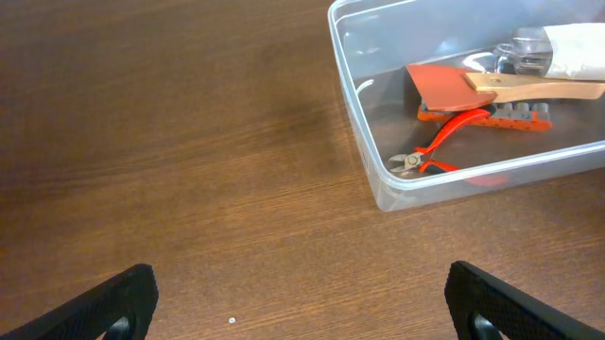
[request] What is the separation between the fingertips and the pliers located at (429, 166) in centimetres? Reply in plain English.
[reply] Straight-line range from the fingertips to the pliers located at (429, 166): 23.4 cm.
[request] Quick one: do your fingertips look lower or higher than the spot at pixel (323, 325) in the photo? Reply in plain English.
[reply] The fingertips are higher in the photo.
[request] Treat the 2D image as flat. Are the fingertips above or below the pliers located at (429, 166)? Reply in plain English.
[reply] In the 2D image, the fingertips are below the pliers located at (429, 166).
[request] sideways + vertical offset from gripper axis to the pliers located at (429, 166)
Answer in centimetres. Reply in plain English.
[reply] Aligning the claw with the pliers located at (429, 166) in the end effector's frame takes 11.9 cm to the right and 5.3 cm down.
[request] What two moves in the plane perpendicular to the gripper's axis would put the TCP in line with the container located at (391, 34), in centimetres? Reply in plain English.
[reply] The in-plane displacement from the gripper axis to the container located at (391, 34) amounts to 8.6 cm to the right and 6.1 cm up.
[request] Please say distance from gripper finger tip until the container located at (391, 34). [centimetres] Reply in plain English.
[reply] The Euclidean distance from the gripper fingertips to the container located at (391, 34) is 28.0 cm.
